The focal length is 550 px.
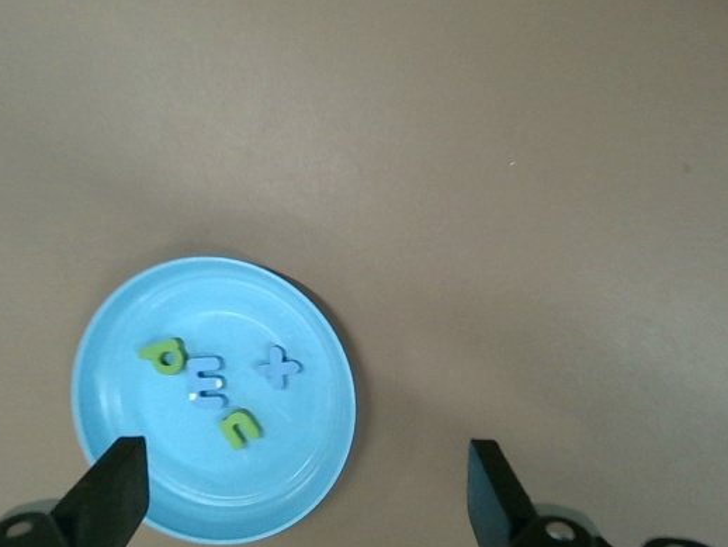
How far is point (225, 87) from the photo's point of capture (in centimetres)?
37.0

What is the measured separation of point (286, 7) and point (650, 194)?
271 mm

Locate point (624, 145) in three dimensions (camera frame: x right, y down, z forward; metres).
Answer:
(0.169, -0.083, 0.357)

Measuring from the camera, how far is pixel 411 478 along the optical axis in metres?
0.384

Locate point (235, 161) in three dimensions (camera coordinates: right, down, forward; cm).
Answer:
(-9.0, -7.8, 37.4)

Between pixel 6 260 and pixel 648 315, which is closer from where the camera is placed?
pixel 648 315

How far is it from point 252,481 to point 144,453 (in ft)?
0.830

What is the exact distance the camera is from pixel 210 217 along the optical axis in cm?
37.8

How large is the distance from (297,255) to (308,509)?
172 millimetres

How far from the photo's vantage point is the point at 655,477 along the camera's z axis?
37.4cm

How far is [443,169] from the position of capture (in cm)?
36.6

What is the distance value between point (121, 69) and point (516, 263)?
306mm

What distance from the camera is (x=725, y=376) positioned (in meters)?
0.365

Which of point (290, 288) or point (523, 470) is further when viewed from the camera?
point (523, 470)

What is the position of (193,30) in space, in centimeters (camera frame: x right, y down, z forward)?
(-11.9, -16.9, 36.8)

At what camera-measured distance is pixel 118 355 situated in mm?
378

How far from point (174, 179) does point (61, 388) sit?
0.179 m

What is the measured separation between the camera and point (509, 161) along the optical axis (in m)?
0.363

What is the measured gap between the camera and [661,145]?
1.166 feet

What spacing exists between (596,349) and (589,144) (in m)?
0.136
